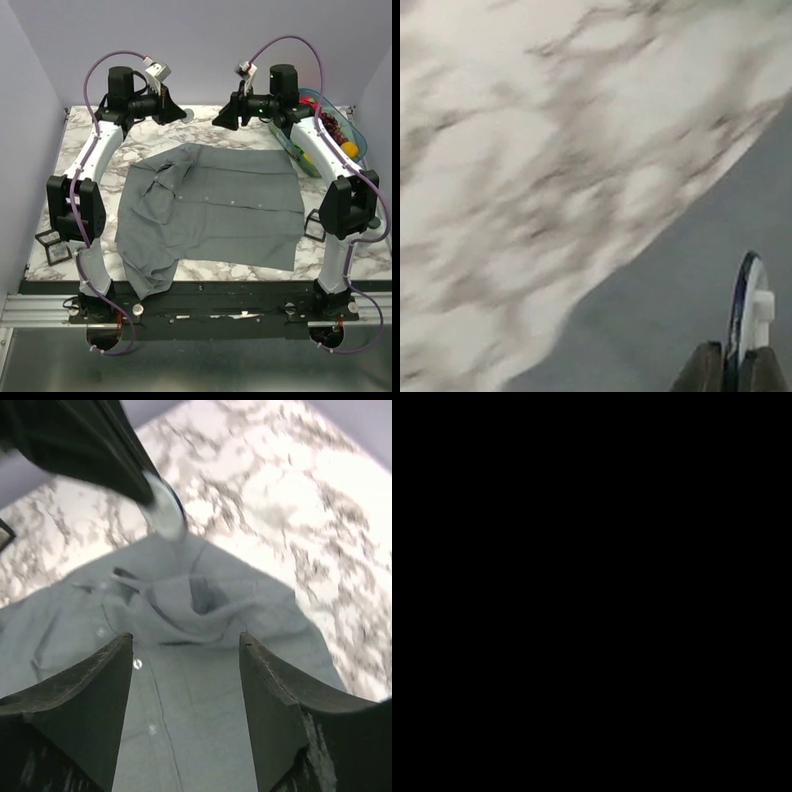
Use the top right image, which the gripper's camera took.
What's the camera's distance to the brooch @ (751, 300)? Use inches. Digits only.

5.9

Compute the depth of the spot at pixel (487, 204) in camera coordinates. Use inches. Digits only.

17.7

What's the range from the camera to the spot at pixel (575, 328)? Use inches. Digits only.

16.3

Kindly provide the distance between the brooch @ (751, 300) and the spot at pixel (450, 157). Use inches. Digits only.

13.1

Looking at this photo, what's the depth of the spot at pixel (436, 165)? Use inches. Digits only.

18.2

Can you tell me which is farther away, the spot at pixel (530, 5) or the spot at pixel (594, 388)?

spot at pixel (530, 5)

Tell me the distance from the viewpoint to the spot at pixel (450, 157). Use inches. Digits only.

18.2

